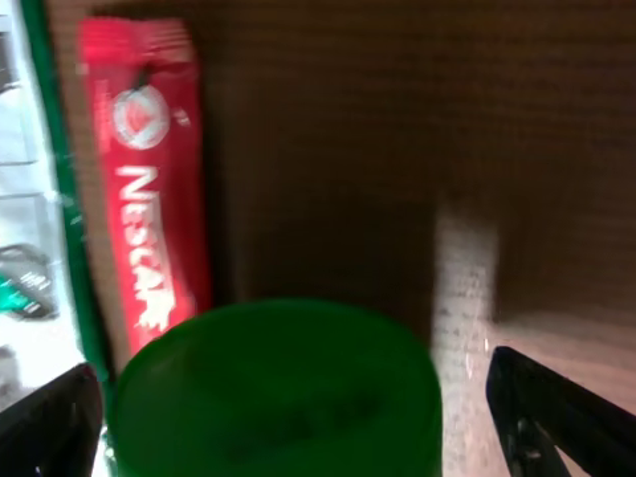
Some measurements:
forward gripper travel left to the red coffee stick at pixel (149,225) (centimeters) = 3
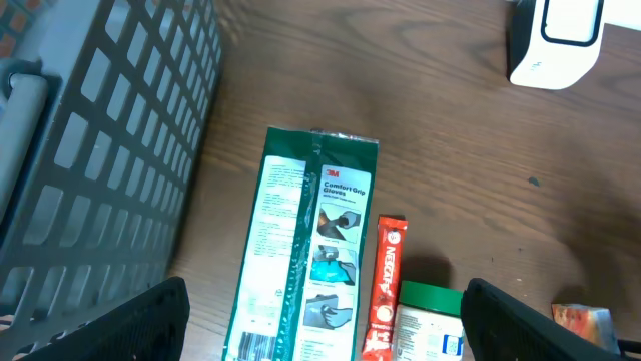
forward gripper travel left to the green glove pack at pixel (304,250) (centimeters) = 22
